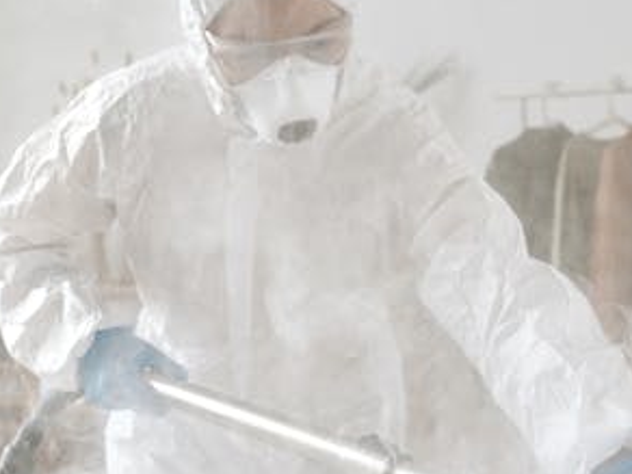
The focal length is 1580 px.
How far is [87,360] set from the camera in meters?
1.60

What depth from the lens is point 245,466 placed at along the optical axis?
1.65m

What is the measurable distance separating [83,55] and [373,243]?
244cm

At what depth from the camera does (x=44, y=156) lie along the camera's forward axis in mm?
1713

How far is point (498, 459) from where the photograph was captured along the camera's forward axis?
1.59m

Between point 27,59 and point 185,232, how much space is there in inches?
99.3

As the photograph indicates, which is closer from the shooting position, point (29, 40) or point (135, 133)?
point (135, 133)

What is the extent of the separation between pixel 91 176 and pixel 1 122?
253cm

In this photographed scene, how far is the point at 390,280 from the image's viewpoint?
66.3 inches

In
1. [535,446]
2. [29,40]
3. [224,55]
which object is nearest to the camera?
[535,446]

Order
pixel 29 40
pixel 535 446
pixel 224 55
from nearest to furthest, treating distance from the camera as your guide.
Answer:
1. pixel 535 446
2. pixel 224 55
3. pixel 29 40

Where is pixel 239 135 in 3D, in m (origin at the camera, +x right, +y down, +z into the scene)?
(-0.08, -0.11, 1.69)

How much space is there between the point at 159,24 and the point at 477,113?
815 millimetres

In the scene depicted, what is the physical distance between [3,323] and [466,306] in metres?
0.51

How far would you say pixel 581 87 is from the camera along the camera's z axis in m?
3.38

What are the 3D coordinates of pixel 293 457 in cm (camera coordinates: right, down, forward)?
(-2, 23, 163)

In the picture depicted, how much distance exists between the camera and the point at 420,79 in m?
3.53

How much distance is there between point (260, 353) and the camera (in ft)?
5.59

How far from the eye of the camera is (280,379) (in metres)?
1.71

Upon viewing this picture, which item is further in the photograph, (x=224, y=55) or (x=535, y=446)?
(x=224, y=55)

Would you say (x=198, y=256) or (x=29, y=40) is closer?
(x=198, y=256)

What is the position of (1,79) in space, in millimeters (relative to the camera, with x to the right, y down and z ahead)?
(-834, -421, 4170)

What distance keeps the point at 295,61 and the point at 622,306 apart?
158 centimetres
